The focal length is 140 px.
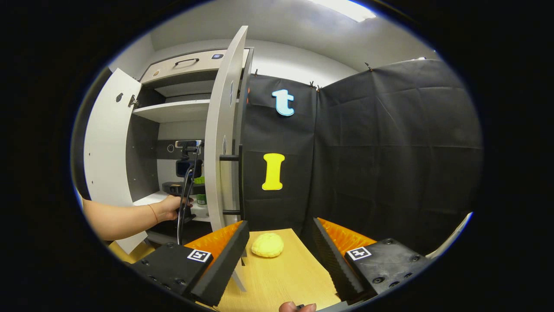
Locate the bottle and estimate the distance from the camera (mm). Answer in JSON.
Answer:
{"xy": [200, 198], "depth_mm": 481}

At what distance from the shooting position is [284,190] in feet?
3.533

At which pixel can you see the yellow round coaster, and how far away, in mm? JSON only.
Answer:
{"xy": [268, 245], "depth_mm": 548}

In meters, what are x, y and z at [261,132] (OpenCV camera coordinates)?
(-0.121, -0.226, 1.003)

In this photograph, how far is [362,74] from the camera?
2.244 feet

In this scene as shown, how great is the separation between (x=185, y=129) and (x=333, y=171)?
1.003 m

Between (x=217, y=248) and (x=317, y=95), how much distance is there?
1.386m

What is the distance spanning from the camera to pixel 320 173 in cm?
107.0

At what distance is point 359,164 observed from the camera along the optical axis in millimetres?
756

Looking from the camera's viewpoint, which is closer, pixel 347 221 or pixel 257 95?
pixel 347 221

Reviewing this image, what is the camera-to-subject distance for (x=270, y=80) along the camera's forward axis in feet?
3.334

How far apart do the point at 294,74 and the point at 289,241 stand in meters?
1.556

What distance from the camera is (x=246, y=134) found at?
0.966 metres

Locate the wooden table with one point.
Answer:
(281, 277)

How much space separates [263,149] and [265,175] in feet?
0.729

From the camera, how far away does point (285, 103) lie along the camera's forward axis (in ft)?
3.429

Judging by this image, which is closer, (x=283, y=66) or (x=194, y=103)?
(x=194, y=103)

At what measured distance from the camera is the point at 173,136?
587mm

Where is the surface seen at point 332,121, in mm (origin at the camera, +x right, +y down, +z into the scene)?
(422, -335, 978)
